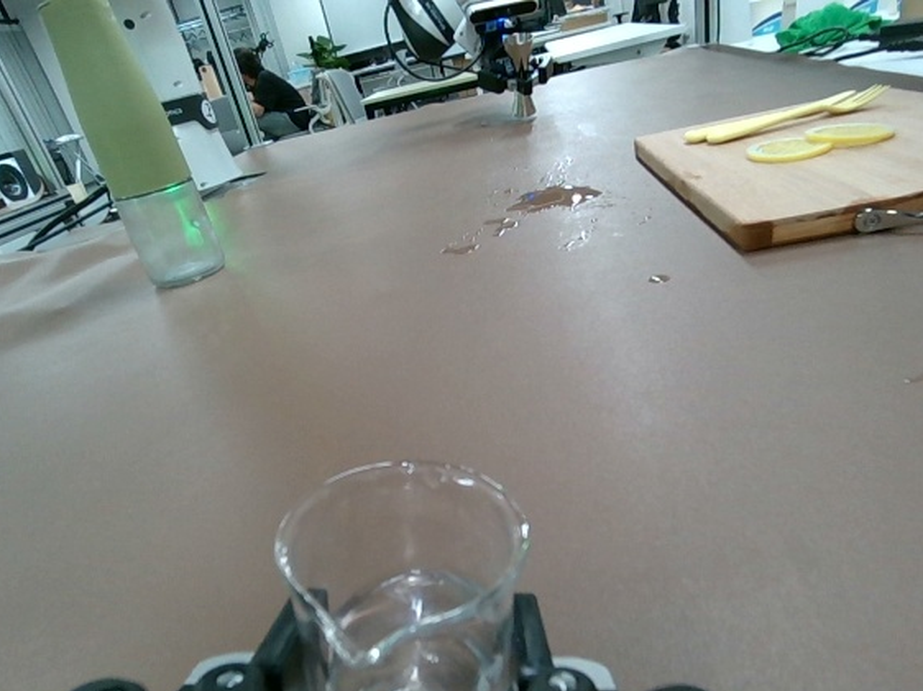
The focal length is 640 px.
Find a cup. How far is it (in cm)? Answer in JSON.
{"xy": [401, 557], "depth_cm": 18.1}
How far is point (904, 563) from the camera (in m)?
0.165
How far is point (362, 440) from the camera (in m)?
0.276
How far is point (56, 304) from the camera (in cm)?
60.9
